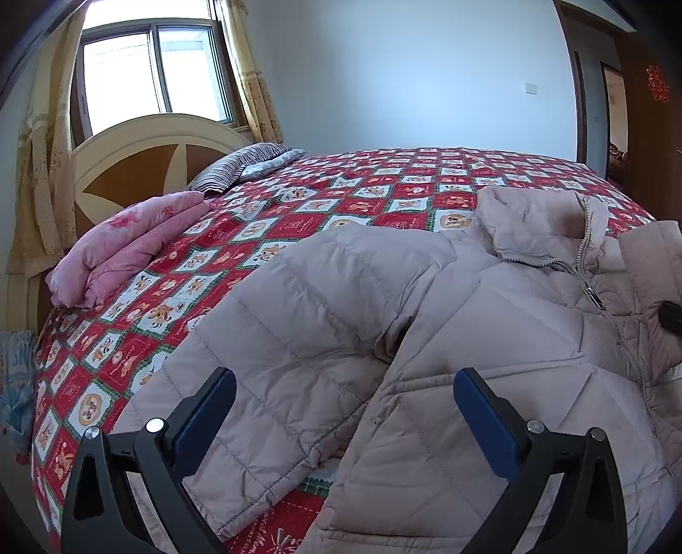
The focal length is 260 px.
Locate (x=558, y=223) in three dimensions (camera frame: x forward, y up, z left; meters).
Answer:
(0.273, 0.100, -0.306)

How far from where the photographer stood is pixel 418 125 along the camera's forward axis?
171.2 cm

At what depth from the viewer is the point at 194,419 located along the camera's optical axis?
0.229 feet

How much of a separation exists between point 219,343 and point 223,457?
0.091 meters

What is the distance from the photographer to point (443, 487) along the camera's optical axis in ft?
0.275

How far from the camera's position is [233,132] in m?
1.320

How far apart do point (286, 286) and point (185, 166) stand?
1.353 m

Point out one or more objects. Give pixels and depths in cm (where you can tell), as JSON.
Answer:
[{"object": "red patchwork quilt", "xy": [362, 200], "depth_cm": 53.9}, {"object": "headboard", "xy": [141, 162], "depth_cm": 83.2}, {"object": "pale beige quilted jacket", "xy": [490, 333], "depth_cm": 13.2}, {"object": "striped pillow", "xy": [239, 166], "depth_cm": 107.5}, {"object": "window", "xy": [154, 73]}, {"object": "folded pink blanket", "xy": [128, 247], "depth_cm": 48.4}]

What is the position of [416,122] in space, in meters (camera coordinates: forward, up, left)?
(1.704, 1.353, -0.575)

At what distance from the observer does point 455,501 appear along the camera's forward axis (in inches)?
3.01

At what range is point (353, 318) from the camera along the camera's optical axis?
197 mm

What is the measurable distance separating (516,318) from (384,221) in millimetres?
336

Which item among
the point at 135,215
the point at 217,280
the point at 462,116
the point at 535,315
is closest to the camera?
the point at 535,315

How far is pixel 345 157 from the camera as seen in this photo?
1.111 meters

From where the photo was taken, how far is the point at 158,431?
58mm

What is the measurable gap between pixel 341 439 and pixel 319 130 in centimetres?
239.6

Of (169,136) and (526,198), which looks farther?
(169,136)

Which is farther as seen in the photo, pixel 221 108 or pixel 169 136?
pixel 221 108
